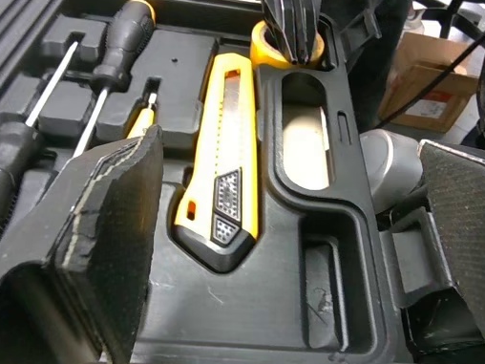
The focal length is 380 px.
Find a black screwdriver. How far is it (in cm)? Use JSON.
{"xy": [131, 28], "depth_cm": 22.7}
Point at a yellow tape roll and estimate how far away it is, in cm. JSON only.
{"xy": [263, 53], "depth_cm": 23.2}
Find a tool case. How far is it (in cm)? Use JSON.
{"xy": [218, 325], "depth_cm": 13.3}
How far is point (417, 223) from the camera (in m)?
0.14
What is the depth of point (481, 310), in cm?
7.7
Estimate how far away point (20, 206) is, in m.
0.15
